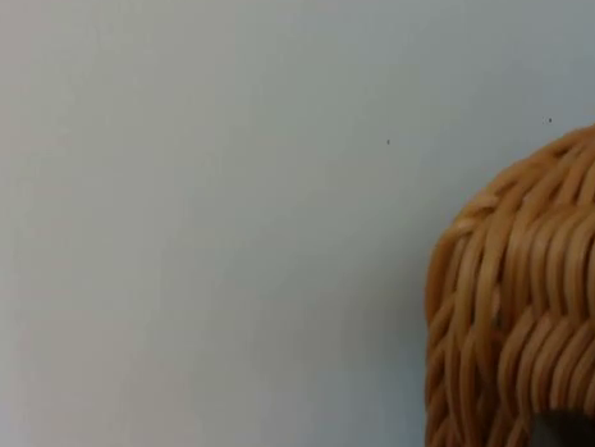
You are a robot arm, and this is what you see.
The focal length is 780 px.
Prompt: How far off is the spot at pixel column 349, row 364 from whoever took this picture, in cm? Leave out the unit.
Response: 27.7

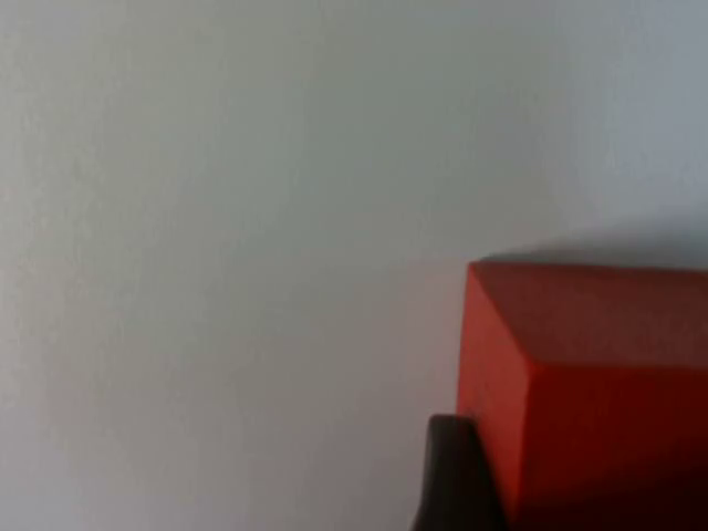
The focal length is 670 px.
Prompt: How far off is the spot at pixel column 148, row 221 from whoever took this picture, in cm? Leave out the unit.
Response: 13.1

